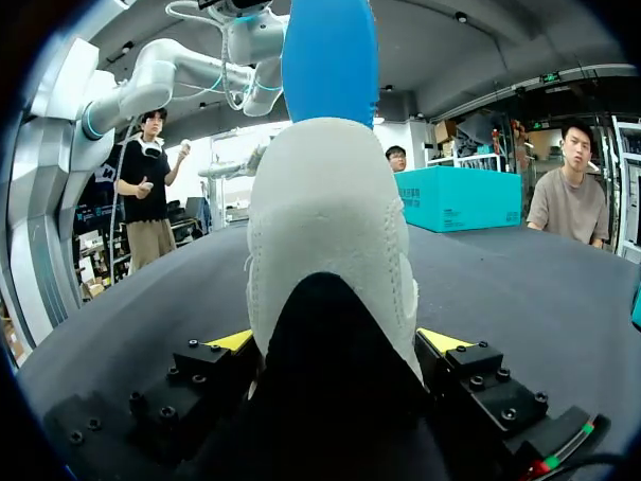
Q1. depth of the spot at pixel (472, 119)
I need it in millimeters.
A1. 2527mm

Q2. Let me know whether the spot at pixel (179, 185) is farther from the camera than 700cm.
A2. no

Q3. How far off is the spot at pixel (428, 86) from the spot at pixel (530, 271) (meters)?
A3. 5.435m

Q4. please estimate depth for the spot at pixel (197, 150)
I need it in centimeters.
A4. 447.3cm

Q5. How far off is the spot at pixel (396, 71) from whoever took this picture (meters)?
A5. 3.475m

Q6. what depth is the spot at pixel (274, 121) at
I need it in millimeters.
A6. 4480mm

